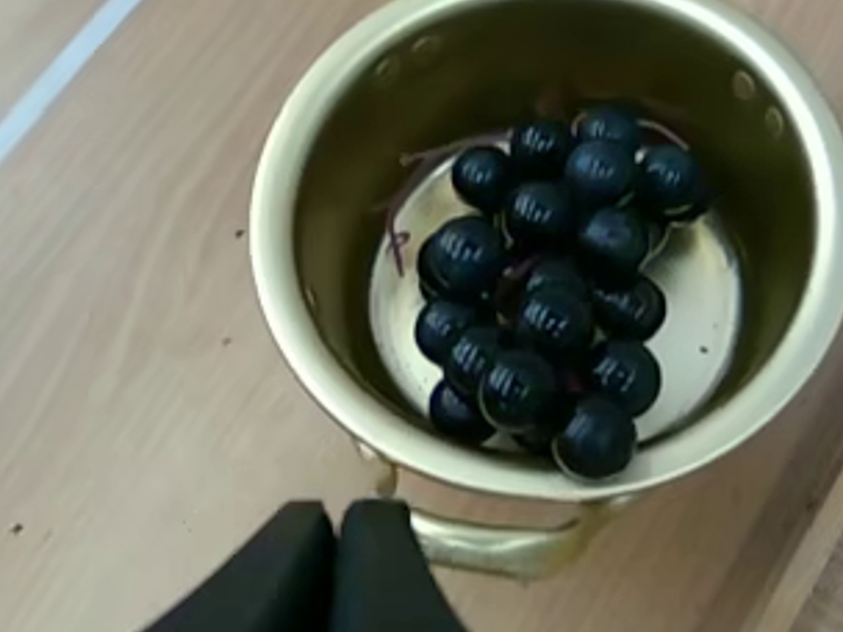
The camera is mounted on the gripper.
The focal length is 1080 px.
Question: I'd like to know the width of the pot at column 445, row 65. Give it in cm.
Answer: 16.5cm

